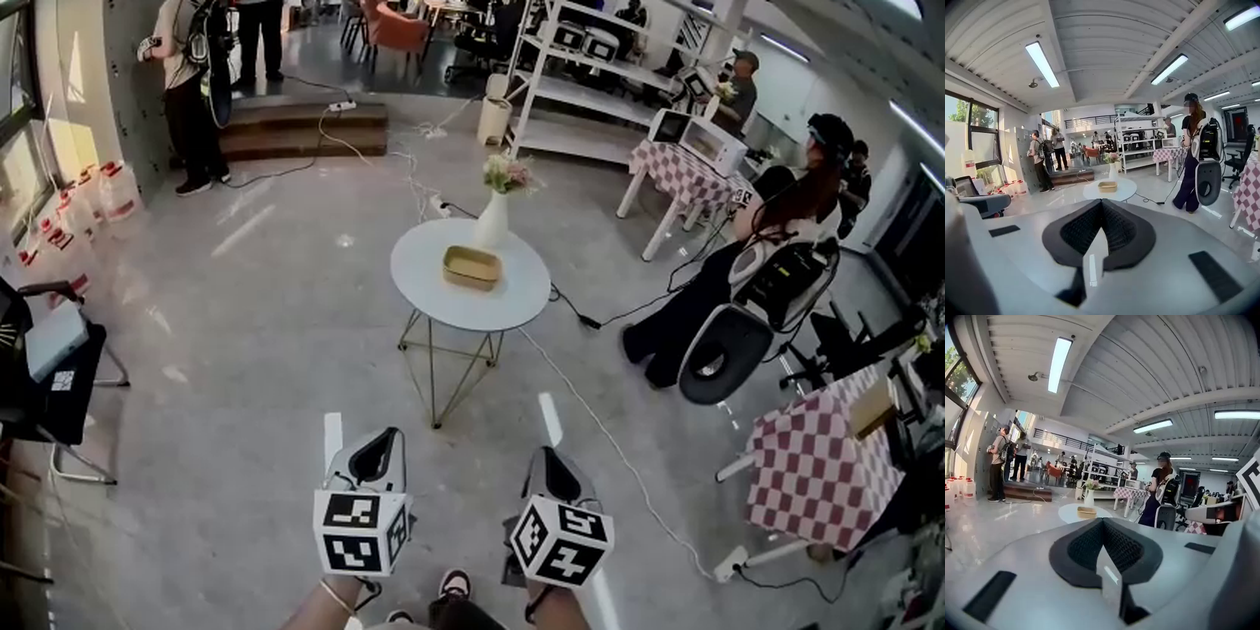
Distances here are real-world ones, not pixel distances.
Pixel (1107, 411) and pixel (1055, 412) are 1.7 m apart.
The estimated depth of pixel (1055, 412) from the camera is 2.6 m.
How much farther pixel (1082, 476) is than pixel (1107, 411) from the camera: 1.0 m.
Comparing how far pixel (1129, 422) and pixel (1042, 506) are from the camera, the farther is pixel (1129, 422).
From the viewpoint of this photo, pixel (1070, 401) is 2.1 m away.
